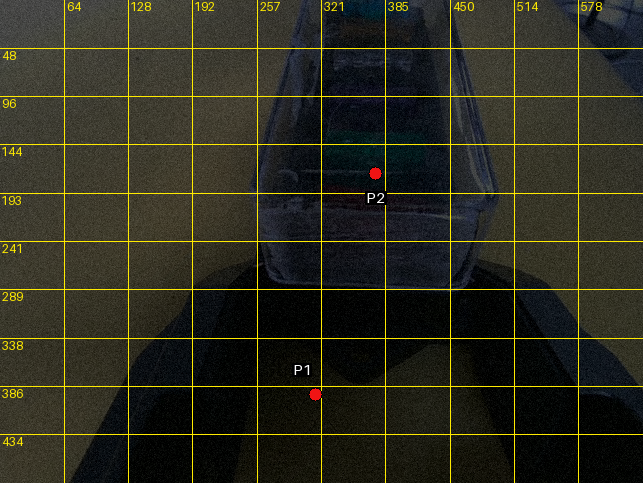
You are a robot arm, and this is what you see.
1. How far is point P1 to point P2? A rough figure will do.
Approximately 49mm.
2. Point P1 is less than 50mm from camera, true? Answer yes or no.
no
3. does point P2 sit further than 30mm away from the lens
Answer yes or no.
yes
